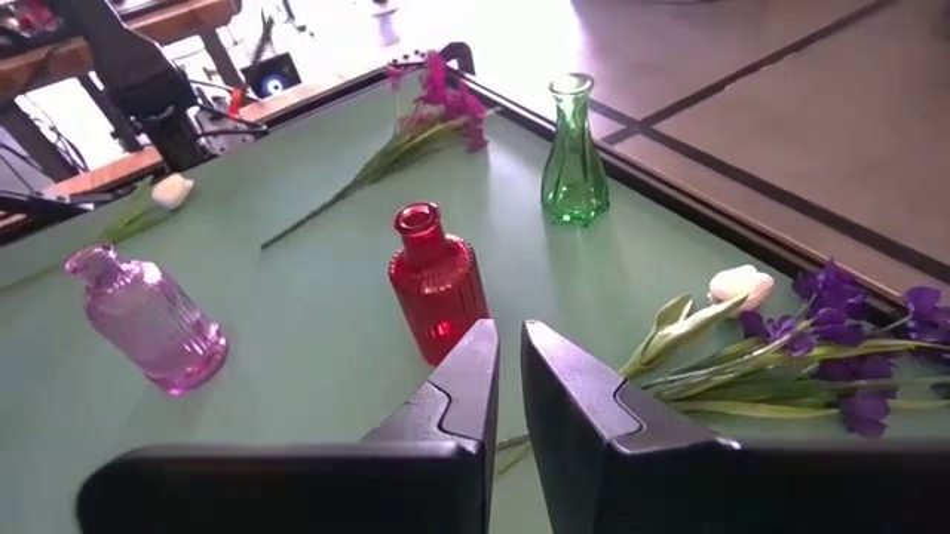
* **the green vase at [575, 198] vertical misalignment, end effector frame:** down 4 centimeters
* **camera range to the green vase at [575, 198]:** 44 centimeters
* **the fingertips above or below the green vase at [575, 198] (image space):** below
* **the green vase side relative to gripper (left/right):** right
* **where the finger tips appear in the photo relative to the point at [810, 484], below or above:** above
